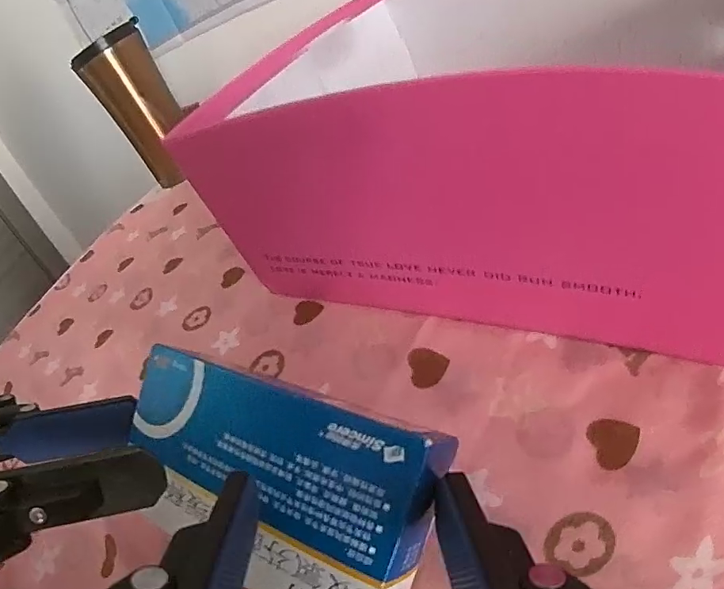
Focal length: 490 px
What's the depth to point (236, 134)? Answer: 18.3 cm
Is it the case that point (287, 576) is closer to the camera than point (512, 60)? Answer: yes
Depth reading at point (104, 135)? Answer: 80.9 cm
